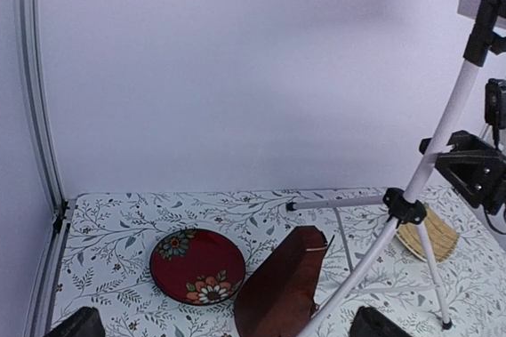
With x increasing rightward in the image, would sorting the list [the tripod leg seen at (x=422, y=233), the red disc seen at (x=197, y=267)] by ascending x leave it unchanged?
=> No
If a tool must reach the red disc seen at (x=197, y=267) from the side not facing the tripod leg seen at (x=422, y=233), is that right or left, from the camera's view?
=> Left
